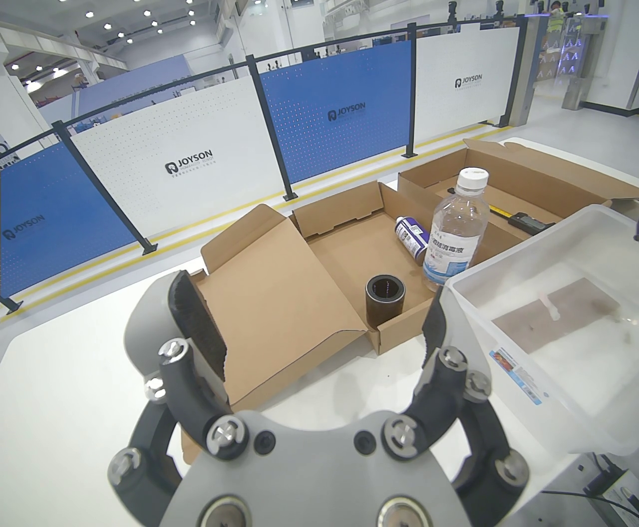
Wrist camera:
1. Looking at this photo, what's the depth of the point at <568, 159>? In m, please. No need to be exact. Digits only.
0.6
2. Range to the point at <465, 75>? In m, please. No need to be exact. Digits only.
2.4
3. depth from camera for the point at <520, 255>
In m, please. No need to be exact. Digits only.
0.3
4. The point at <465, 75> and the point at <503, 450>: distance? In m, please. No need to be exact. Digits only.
3.5
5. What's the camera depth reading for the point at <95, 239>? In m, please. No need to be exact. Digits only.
2.1
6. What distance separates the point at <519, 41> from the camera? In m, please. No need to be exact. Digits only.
2.3
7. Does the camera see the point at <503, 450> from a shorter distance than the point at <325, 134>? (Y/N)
Y
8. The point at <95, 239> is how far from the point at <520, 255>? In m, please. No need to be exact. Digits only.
2.9
